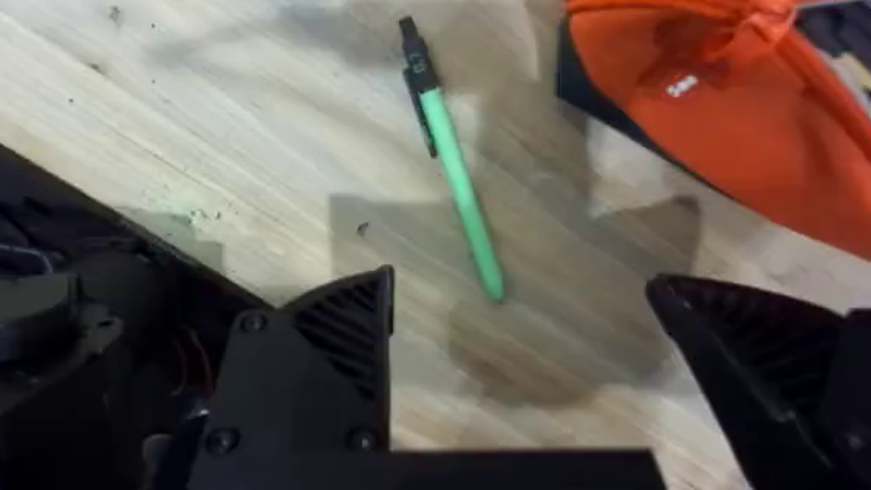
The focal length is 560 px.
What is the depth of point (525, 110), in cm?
27.5
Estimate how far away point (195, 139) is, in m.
0.283
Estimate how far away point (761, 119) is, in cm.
20.3
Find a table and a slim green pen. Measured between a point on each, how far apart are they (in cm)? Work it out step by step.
Table: pixel (183, 113), depth ≈ 27.9 cm
Slim green pen: pixel (457, 183), depth ≈ 27.9 cm
Gap across the image ≈ 14.0 cm
Depth gap = 27.9 - 27.9 = 0.0 cm
Total distance = √(gap across the image² + depth gap²) = √(14.0² + 0.0²) = 14.0 cm
